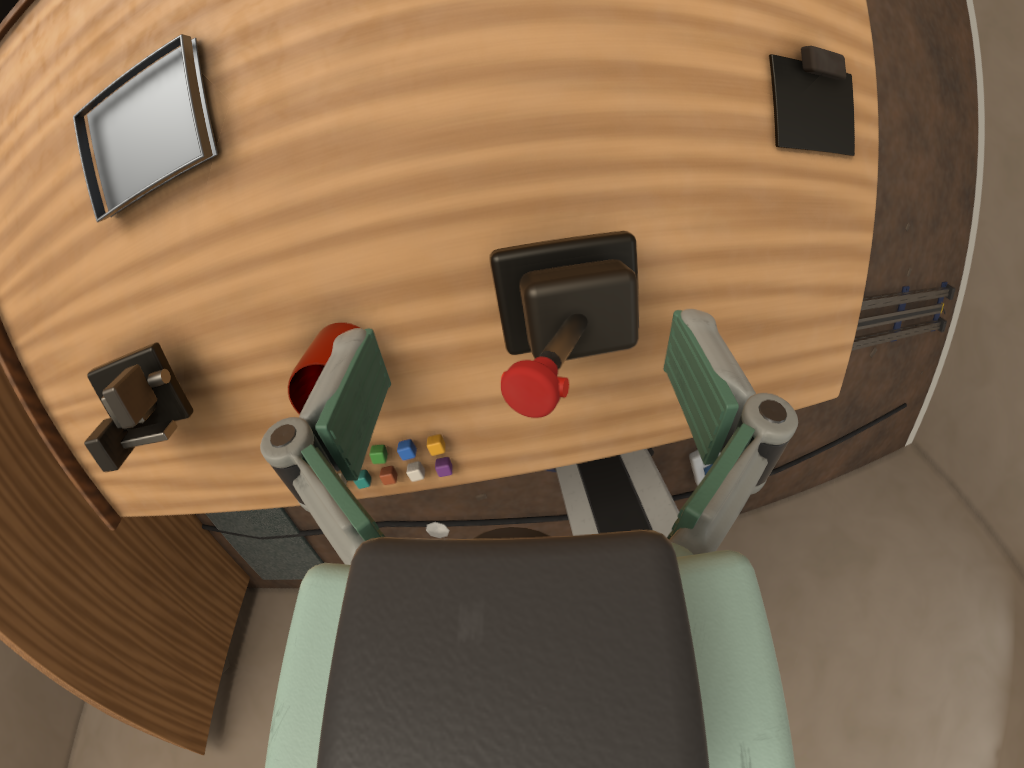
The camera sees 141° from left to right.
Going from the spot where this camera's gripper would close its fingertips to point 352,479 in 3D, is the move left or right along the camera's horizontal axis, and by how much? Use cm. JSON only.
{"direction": "left", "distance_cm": 5.0}

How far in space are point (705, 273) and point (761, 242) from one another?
0.281 ft

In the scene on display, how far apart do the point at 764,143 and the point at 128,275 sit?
2.472 ft

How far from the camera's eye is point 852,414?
1.71 metres

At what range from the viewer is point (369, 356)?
12.6cm

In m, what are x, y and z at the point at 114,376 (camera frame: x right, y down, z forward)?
(-0.489, -0.009, 0.348)

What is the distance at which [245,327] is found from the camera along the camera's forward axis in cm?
40.3

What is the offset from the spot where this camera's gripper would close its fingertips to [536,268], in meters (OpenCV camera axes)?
(0.017, -0.084, 0.205)

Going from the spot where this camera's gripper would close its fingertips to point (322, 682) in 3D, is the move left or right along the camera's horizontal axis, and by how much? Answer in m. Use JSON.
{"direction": "left", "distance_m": 0.029}

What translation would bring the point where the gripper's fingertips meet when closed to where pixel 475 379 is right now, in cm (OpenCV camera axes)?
(-4.5, 0.8, 33.4)

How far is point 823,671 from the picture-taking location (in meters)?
1.14

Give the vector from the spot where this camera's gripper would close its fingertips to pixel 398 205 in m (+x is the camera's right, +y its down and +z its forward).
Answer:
(-0.111, -0.156, 0.224)

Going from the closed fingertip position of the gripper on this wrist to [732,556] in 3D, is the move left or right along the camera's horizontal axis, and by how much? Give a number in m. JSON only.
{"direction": "right", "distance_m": 0.029}

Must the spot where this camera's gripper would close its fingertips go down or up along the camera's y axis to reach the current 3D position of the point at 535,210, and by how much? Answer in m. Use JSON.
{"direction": "up", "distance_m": 0.154}

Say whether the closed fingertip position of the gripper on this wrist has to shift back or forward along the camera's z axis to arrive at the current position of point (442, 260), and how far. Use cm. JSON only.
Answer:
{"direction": "forward", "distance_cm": 25.9}

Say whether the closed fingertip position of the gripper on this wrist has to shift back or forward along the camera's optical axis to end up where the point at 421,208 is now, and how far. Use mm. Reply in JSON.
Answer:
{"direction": "forward", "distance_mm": 229}

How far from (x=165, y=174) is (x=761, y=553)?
2.46 metres

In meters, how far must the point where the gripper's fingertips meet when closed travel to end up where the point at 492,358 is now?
0.32

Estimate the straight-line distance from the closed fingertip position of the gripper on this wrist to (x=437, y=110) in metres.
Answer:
0.30

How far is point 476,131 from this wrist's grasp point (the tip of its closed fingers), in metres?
0.29
